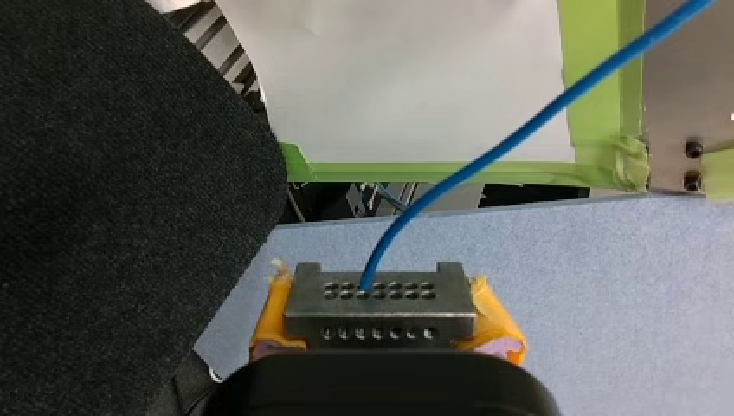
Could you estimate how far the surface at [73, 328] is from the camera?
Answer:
Roughly 0.351 m from the viewpoint.
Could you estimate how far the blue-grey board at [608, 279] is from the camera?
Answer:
Roughly 0.428 m from the viewpoint.
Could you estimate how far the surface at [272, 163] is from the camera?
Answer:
Roughly 0.476 m from the viewpoint.
